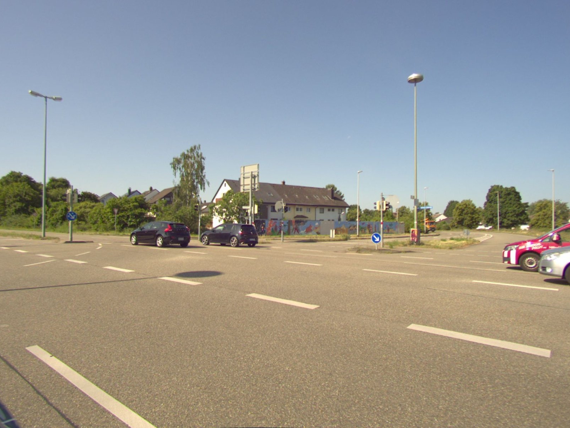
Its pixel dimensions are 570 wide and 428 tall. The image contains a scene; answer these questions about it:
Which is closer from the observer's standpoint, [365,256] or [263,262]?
[263,262]

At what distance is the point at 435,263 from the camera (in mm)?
14291

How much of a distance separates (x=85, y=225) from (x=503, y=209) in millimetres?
84193

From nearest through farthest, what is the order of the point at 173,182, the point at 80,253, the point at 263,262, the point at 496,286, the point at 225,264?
the point at 496,286
the point at 225,264
the point at 263,262
the point at 80,253
the point at 173,182

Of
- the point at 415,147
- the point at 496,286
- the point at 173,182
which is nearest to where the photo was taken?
the point at 496,286

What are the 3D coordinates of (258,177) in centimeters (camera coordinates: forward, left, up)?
(2803, 214, 285)

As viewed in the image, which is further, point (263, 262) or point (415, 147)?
point (415, 147)

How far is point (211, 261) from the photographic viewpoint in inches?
465

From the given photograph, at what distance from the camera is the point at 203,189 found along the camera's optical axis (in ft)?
185

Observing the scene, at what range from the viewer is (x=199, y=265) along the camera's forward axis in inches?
425

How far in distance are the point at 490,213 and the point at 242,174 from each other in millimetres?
72917

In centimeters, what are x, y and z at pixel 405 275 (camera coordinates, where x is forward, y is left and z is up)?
(989, -324, -161)

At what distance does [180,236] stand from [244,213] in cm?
2888

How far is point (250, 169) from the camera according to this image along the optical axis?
2869 centimetres

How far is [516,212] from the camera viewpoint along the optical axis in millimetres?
80382

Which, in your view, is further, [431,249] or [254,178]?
[254,178]

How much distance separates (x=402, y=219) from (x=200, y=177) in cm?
4069

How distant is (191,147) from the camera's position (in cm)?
5072

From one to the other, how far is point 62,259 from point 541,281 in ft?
48.2

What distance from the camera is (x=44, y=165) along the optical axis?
82.1 ft

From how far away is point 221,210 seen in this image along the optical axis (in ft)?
151

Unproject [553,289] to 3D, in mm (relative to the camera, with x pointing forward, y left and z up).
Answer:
(8097, -5776, -1582)

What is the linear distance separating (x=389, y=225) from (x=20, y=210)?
71.2 meters
